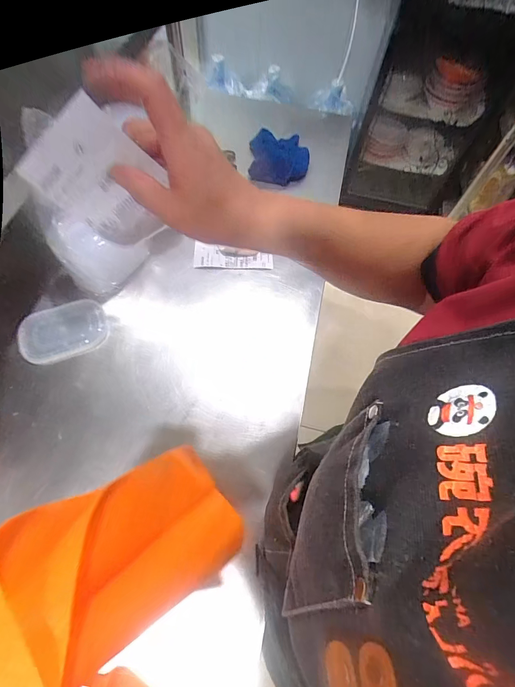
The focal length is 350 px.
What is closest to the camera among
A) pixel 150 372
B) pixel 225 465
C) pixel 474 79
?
pixel 225 465

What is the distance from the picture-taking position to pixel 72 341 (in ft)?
1.927

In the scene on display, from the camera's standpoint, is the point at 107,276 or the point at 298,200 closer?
the point at 298,200

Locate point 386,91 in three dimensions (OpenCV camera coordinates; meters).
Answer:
(0.444, -0.866, 1.196)

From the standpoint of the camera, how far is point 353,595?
0.160 meters

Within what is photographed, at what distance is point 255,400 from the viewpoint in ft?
1.866

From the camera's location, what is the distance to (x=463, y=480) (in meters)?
0.151

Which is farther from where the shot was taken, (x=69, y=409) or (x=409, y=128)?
(x=409, y=128)

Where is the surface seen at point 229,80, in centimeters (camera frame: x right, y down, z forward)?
(-9.6, -91.0, 120.5)

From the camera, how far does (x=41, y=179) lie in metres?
0.253

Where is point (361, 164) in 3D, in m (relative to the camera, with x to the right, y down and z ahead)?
(0.423, -0.730, 1.419)

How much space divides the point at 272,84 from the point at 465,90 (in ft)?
2.089

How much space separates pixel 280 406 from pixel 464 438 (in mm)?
406

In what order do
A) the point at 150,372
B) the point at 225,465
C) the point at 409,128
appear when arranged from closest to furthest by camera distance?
the point at 225,465 → the point at 150,372 → the point at 409,128

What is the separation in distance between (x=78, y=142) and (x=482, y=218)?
0.314 m

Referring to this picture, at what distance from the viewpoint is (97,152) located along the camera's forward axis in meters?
0.242

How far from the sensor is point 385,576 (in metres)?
0.150

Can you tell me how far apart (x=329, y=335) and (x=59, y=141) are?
3.598 ft

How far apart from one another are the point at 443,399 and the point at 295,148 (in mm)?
694

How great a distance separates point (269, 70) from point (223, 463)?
1125mm

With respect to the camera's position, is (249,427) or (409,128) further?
(409,128)

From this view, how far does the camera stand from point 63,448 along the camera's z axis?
530mm

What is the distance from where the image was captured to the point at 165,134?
218 millimetres
